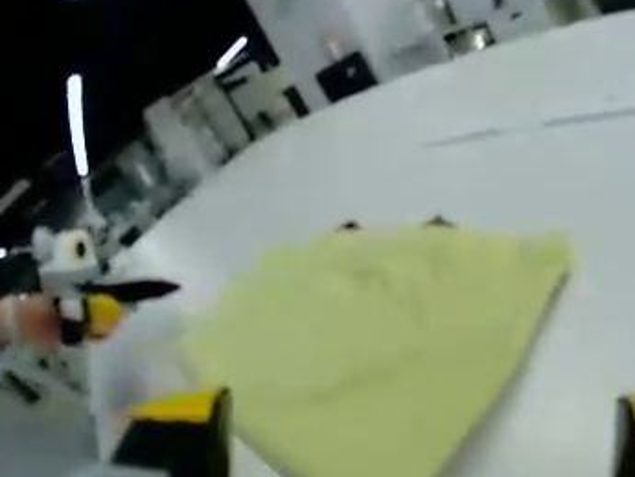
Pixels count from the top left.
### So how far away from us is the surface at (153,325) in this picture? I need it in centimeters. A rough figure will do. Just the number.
56

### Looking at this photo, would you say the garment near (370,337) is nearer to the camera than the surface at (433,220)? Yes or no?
Yes.

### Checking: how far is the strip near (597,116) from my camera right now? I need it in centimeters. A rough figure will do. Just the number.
30

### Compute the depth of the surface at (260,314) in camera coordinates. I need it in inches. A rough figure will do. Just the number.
15

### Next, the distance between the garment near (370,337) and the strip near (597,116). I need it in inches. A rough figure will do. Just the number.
12

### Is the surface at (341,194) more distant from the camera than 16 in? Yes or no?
Yes.

